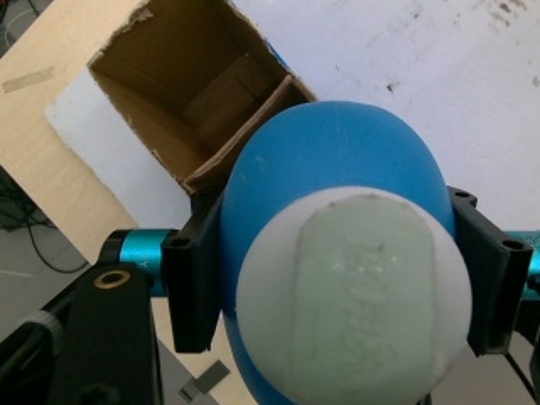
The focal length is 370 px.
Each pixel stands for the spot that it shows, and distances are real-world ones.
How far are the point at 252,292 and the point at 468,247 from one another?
56 millimetres

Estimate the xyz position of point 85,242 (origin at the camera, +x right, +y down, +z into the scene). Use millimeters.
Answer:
(-219, 47, 452)

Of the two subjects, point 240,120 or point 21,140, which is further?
point 21,140

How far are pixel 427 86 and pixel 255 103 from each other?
7.01 inches

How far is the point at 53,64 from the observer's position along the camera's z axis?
440 mm

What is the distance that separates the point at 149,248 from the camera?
0.285 feet

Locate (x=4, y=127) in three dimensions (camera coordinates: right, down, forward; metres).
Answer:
(-0.314, -0.089, 0.456)

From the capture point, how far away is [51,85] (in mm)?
443

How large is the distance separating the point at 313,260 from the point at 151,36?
9.86 inches

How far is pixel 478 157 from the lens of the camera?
36.0 cm

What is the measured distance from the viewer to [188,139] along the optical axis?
34.0 cm

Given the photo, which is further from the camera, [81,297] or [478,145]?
[478,145]

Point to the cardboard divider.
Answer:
(238, 127)

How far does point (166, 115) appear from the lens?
0.328 meters

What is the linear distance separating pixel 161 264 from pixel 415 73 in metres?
0.361

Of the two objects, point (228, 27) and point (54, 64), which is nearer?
point (228, 27)

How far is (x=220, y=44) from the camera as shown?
13.28 inches

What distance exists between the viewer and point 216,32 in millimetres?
317

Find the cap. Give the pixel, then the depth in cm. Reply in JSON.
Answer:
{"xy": [356, 291], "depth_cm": 5.9}
